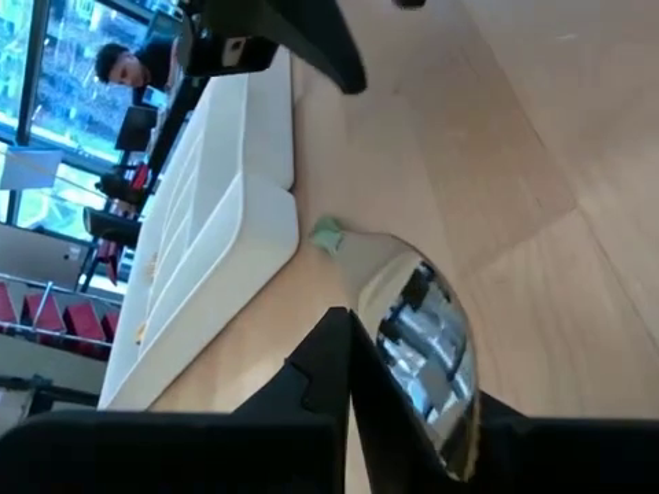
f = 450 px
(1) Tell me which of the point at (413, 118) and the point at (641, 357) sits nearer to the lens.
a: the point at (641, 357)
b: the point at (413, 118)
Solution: a
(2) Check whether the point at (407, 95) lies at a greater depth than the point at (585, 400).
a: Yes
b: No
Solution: a
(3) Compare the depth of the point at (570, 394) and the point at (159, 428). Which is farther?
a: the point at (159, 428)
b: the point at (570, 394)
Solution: b
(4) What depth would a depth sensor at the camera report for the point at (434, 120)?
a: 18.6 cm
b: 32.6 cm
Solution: a
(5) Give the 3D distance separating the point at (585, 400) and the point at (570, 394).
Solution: 0.4 cm.
